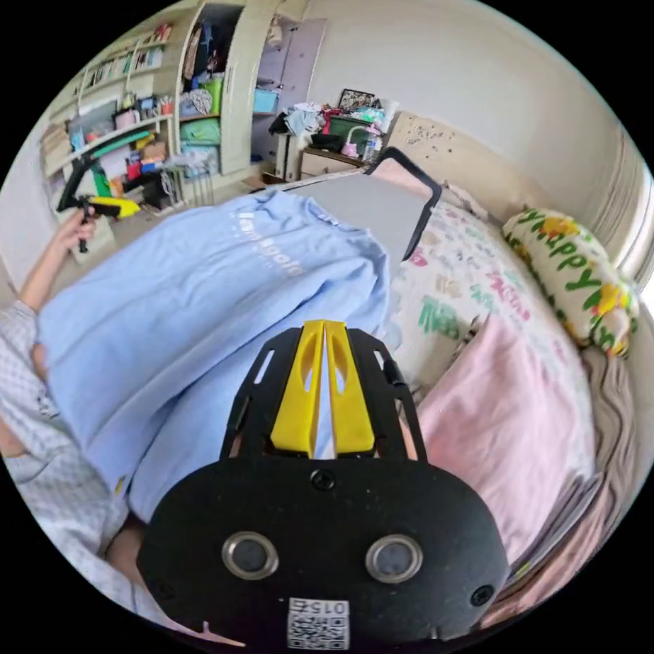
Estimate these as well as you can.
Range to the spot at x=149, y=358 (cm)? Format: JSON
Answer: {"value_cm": 19}
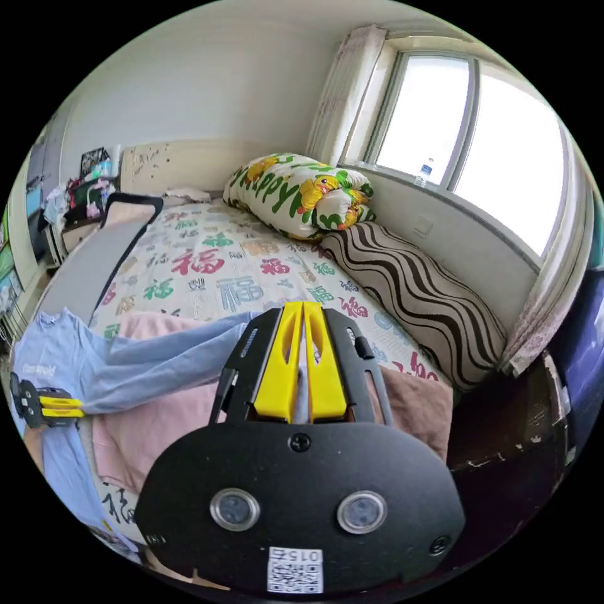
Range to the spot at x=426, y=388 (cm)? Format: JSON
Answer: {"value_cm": 26}
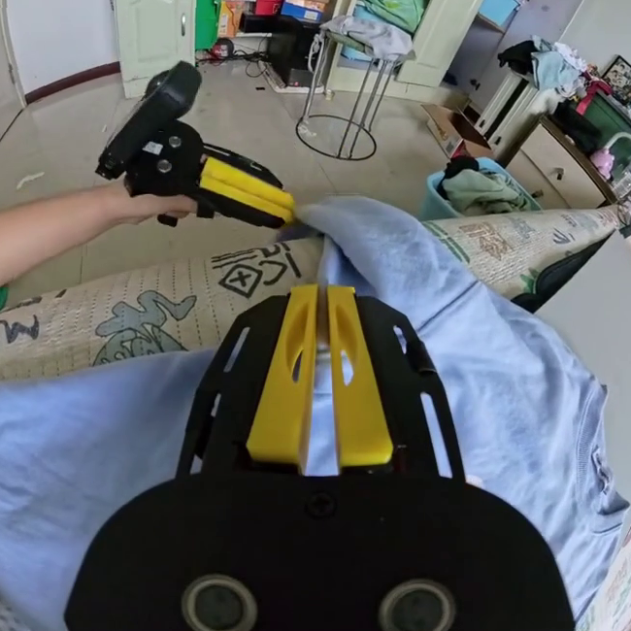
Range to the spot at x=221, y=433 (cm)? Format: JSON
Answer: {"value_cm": 7}
